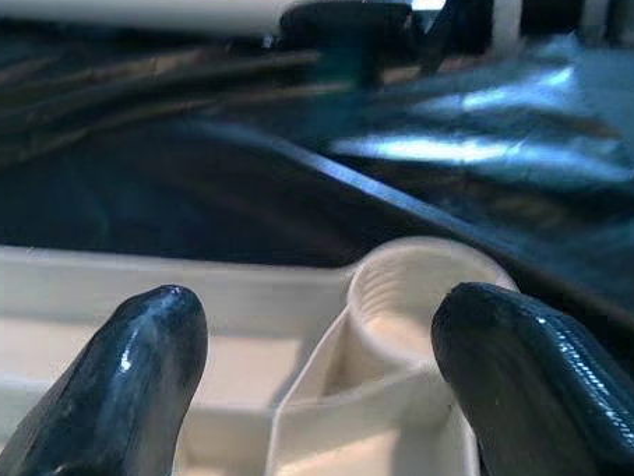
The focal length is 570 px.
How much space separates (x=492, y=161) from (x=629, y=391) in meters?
0.225

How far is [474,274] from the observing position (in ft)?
0.655

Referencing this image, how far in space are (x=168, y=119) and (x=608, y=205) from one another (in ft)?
0.709

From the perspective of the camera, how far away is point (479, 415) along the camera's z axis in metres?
0.089

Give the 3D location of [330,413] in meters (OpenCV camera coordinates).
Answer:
(0.004, 0.051, 0.166)

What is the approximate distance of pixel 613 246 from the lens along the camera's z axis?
0.243m

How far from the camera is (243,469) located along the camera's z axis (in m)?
0.158

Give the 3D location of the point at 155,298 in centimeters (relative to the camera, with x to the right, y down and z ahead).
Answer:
(-2.6, 1.0, 9.1)

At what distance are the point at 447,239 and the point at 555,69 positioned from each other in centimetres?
17.8

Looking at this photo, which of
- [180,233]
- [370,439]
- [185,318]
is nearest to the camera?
[185,318]

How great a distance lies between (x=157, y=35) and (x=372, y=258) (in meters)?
0.254

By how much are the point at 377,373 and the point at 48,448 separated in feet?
0.412

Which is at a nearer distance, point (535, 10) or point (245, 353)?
point (245, 353)

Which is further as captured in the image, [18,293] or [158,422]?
[18,293]

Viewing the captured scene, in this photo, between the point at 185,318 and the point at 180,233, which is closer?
the point at 185,318

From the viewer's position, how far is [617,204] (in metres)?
0.264

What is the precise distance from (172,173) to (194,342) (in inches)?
7.03

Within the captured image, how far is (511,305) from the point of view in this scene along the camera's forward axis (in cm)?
8.5

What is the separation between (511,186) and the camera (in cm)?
26.8

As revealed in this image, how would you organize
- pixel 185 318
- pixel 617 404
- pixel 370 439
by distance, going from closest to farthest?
1. pixel 617 404
2. pixel 185 318
3. pixel 370 439

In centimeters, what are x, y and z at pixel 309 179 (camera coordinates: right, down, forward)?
(-0.4, -2.7, 26.0)

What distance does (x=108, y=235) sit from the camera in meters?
0.230

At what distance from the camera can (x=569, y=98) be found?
0.326 metres
